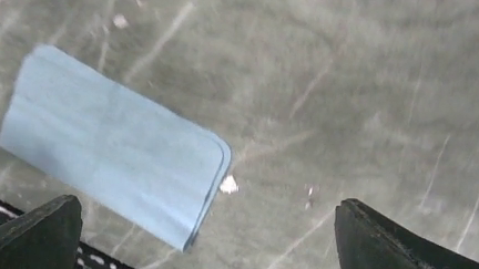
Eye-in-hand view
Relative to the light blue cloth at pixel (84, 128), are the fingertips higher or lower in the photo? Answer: lower
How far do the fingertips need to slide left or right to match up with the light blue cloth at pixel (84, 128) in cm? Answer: left: 7.7
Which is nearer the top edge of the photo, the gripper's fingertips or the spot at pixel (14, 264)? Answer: the gripper's fingertips
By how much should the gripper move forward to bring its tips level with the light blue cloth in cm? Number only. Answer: 10.6
